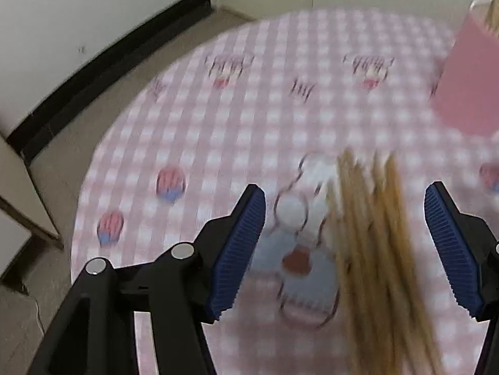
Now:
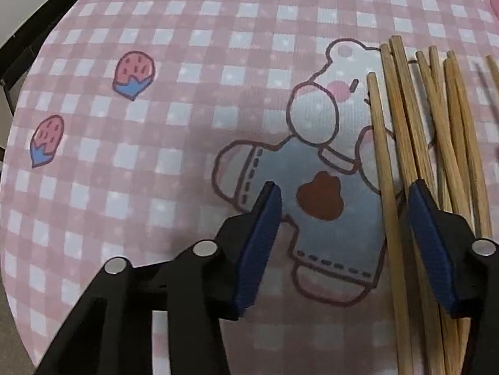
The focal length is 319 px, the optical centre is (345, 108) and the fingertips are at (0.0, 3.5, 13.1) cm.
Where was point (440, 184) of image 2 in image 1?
[376, 255]
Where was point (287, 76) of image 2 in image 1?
[273, 185]
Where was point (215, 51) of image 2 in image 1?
[224, 169]
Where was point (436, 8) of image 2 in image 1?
[384, 117]
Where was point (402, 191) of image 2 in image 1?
[350, 257]
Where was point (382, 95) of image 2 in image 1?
[337, 193]
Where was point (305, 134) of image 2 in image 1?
[286, 224]
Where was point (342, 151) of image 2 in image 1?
[310, 233]
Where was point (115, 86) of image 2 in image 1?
[158, 194]
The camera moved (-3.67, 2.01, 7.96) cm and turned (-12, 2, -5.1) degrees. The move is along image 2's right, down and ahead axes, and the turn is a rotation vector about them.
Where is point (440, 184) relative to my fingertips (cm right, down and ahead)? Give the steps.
In image 1: (376, 255)
Lens distortion: noticeable, but triangulation still works here
Corrected for the turn = (376, 255) rotated by (12, -2, 5.1) degrees = (354, 181)
Disparity in x = 354 − 440 = -86 px
Pixels from centre = 354 − 345 = 9 px
Depth = (focal length × move right − pixels from centre × move ahead) ÷ disparity = (319 × (-3.67) − 9 × 7.96) ÷ (-86) = (-1170.73 − 71.64) ÷ (-86) = -1242.37 ÷ (-86) = 14.4 cm
Right of the camera ≈ 4.5 cm
Down from the camera ≈ 3.7 cm
Offset = (right, down, depth) − fingertips = (4.5, 3.7, 14.4) − (0.0, 3.5, 13.1) = (4.5, 0.2, 1.3) cm
Would the fingertips close on that exact spot? maybe
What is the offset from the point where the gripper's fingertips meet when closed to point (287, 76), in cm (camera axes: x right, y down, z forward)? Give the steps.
In image 1: (273, 185)
Lens distortion: too large to triangulate
Depth ≈ 15.8 cm
Right of the camera = (x − centre x) × depth ÷ focal length = (287 − 345) × 15.8 ÷ 319 = -2.9 cm
Down from the camera = (y − centre y) × depth ÷ focal length = (76 − 108) × 15.8 ÷ 319 = -1.6 cm
Offset = (right, down, depth) − fingertips = (-2.9, -1.6, 15.8) − (0.0, 3.5, 13.1) = (-2.9, -5.1, 2.7) cm
Would the fingertips close on that exact spot? no
